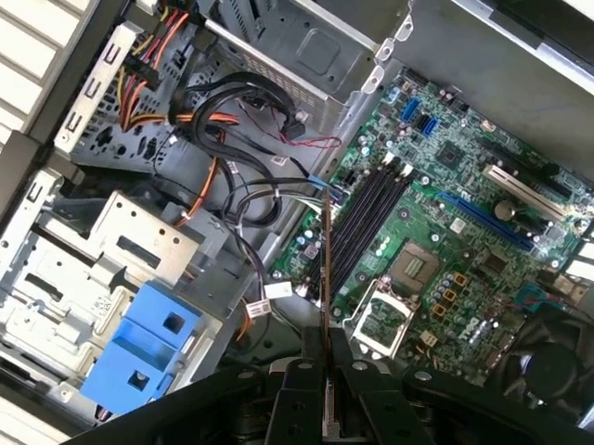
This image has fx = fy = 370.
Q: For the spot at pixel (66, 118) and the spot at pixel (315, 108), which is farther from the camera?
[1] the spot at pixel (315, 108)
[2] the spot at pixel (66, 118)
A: 1
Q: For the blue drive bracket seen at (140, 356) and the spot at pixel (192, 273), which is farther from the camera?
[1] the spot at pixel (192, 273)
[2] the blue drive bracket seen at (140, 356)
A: 1
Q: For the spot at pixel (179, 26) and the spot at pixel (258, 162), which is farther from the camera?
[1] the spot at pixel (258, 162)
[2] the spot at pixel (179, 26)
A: 1
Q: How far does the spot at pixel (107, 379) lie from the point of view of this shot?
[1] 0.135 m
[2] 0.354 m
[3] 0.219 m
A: 3
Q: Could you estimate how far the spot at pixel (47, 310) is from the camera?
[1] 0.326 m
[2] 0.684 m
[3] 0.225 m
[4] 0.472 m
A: 3
